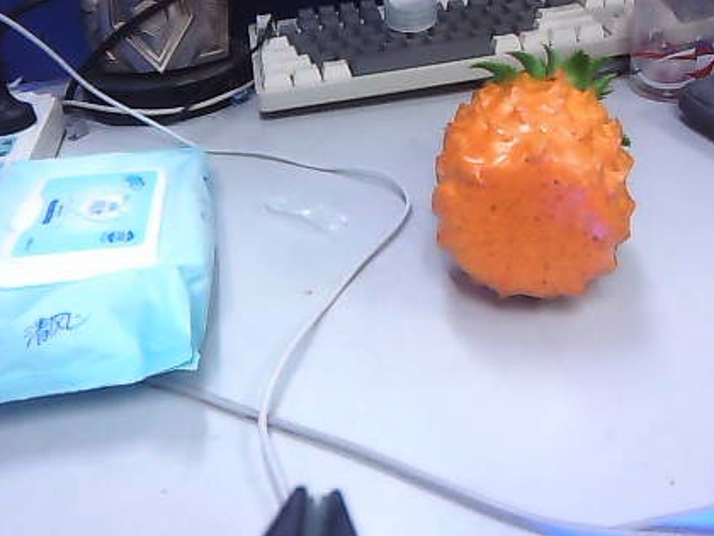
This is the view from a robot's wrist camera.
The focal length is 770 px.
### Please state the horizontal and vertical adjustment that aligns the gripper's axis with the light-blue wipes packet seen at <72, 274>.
Left 14 cm, down 12 cm.

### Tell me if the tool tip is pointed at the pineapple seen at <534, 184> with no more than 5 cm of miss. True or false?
False.

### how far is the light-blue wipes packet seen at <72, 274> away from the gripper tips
29 cm.

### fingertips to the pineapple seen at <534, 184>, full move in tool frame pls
Right 7 cm, down 8 cm, forward 24 cm.

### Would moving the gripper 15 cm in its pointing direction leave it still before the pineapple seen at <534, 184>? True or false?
True.

